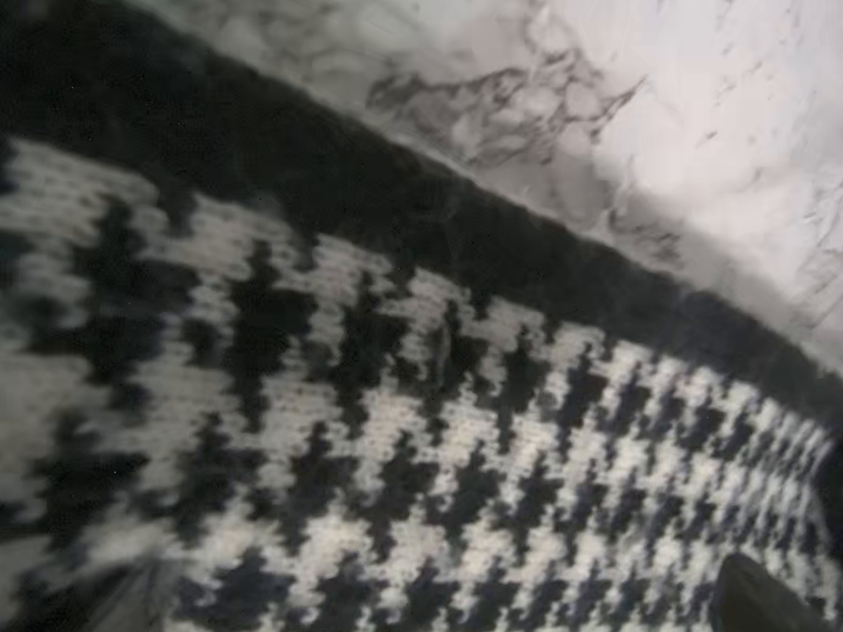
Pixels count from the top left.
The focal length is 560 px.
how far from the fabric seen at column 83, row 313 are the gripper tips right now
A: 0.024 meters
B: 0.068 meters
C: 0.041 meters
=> B
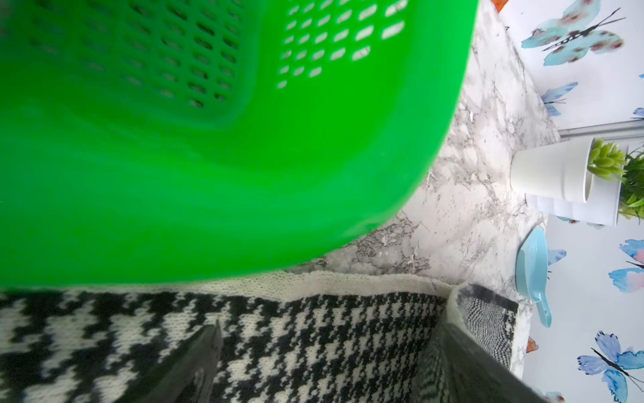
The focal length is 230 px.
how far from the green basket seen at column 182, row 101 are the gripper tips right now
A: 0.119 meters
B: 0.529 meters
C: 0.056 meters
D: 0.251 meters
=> A
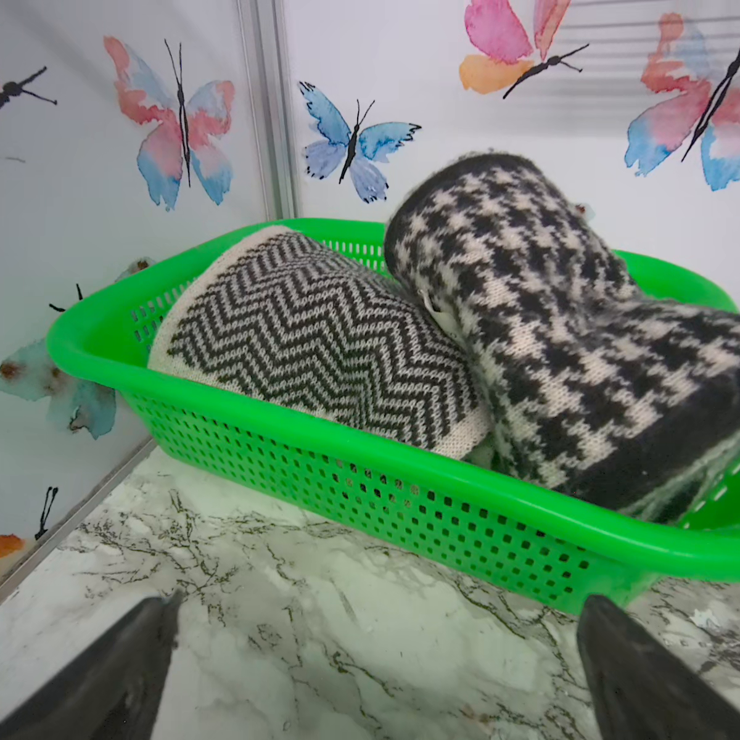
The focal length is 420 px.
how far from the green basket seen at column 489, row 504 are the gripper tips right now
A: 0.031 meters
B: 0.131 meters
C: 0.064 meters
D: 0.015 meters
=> C
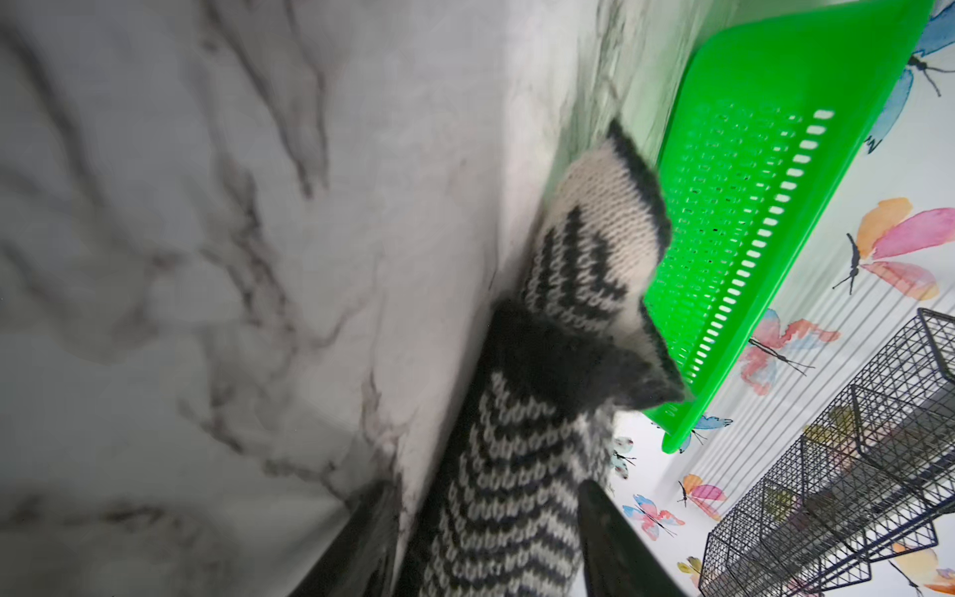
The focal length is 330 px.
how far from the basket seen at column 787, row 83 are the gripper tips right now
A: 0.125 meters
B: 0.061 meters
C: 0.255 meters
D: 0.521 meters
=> C
